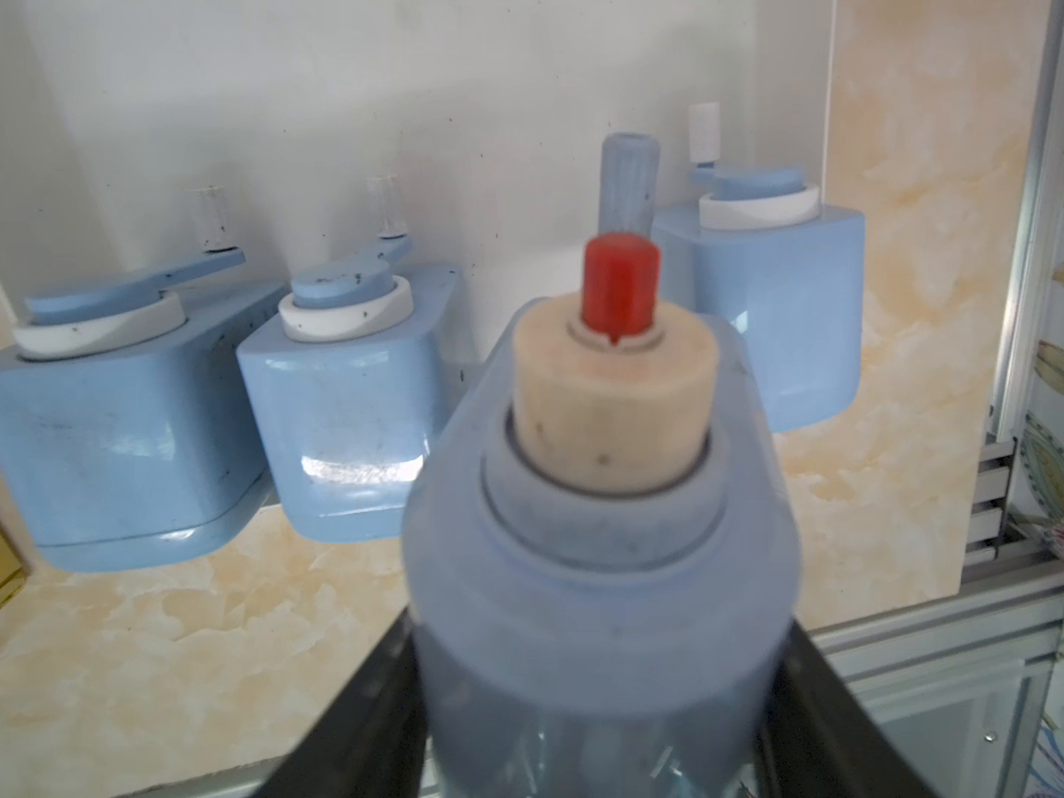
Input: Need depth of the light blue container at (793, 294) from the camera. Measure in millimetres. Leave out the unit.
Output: 146
